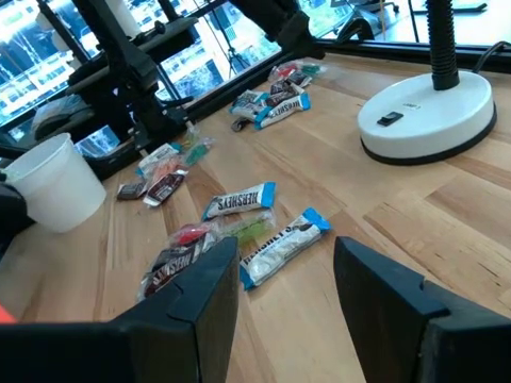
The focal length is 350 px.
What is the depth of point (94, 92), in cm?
106.2
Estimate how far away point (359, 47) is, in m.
0.605
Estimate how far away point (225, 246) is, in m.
0.097
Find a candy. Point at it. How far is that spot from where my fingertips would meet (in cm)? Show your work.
Where the fingertips would meet: pixel (290, 251), depth ≈ 10.9 cm
Candy: pixel (260, 265), depth ≈ 29.1 cm
Ahead = object depth − fingertip depth = 29.1 − 10.9 = 18.2 cm
Right of the fingertips ≈ -0.8 cm
Down from the fingertips ≈ 4.3 cm
Distance = √(ahead² + right² + down²) = √(18.2² + (-0.8)² + 4.3²) = 18.7 cm
